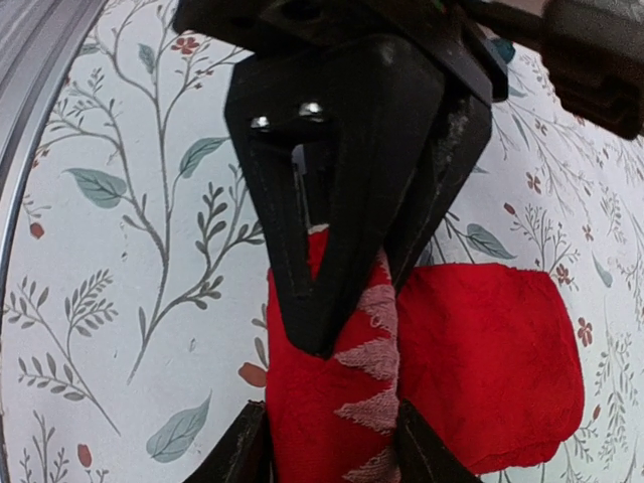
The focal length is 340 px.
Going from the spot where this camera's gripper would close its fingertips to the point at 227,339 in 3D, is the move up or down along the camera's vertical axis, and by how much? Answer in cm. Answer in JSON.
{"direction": "up", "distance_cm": 1.8}

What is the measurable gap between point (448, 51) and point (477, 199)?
0.107 meters

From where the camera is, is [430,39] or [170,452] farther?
[170,452]

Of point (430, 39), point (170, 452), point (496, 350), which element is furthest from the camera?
point (496, 350)

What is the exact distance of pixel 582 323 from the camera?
150mm

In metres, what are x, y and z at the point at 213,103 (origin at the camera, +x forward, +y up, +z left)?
(0.145, 0.063, 0.051)

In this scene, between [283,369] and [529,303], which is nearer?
[283,369]

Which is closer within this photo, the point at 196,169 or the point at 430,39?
the point at 430,39

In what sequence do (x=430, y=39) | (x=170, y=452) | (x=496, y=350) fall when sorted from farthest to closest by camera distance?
(x=496, y=350)
(x=170, y=452)
(x=430, y=39)

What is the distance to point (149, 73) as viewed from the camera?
144 mm

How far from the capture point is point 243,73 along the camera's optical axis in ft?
0.313

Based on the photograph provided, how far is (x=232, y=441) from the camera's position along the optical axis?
0.228 ft

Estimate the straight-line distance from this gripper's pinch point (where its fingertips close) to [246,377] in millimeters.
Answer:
31

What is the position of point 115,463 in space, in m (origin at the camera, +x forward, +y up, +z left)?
(0.083, -0.075, 0.070)

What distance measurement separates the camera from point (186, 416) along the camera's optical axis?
0.317 feet

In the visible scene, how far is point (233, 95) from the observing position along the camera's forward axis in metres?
0.098

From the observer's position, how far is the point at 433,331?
114 mm

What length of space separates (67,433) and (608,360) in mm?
264

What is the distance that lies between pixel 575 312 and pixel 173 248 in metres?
0.199

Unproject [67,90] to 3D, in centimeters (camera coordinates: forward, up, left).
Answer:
(13.0, 7.6, 13.0)

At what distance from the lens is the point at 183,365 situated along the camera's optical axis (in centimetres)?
10.3

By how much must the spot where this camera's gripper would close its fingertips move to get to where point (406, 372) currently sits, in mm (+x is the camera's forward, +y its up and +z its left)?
(12, 8, -26)

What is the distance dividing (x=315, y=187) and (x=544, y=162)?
172 millimetres

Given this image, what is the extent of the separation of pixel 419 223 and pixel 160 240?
0.295 feet

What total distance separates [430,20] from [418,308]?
0.091 metres

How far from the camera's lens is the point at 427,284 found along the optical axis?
12.3 centimetres

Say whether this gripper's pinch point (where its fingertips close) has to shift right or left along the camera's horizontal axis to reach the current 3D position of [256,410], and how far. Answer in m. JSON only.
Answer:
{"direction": "left", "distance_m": 0.020}
